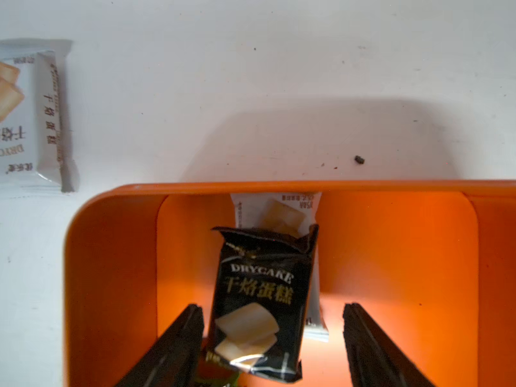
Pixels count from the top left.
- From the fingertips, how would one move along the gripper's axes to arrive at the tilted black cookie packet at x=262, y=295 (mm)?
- Left 5 mm, up 5 mm and forward 4 mm
